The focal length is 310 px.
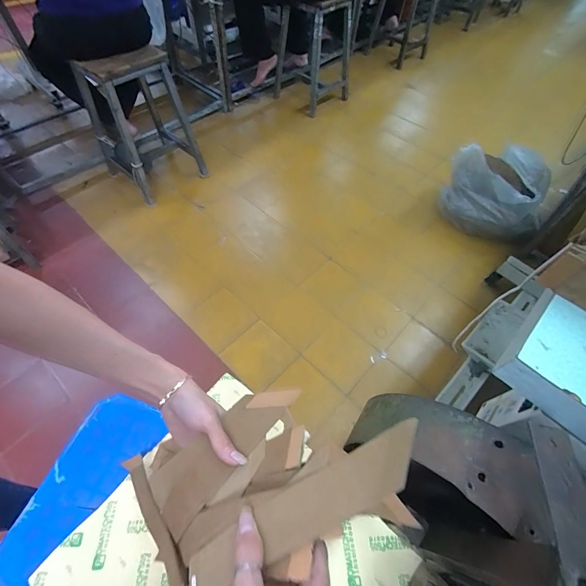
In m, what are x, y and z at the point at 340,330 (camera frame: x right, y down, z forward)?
(0.169, 0.132, 1.092)

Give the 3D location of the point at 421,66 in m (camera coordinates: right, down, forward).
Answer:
(0.754, -1.330, 1.818)

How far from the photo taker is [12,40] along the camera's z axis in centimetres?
142.0

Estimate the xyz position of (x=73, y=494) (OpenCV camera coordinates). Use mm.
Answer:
(-313, 287, 441)

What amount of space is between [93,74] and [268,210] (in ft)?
2.44

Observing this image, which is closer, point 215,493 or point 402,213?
point 215,493

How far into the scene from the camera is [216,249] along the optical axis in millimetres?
1294

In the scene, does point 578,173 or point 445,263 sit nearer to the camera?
point 445,263

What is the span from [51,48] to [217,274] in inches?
41.11

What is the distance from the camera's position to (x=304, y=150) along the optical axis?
168.9cm

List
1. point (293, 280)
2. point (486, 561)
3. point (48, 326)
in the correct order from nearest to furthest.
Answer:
point (486, 561)
point (48, 326)
point (293, 280)

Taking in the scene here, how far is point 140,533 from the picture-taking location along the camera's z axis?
0.41 m

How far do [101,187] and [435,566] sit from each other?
170.0 centimetres

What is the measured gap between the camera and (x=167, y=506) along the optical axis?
0.35 meters

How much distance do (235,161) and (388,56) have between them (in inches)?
51.94

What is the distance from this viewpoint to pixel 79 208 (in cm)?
135.6

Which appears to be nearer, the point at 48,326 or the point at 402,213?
the point at 48,326

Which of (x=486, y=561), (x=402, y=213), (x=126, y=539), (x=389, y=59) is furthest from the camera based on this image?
(x=389, y=59)

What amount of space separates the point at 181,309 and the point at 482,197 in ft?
3.94

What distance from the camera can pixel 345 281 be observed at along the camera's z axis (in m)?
1.20

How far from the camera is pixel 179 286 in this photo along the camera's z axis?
118.9cm

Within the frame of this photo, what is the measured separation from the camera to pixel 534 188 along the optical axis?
1.08m

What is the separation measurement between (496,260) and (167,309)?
126.7cm
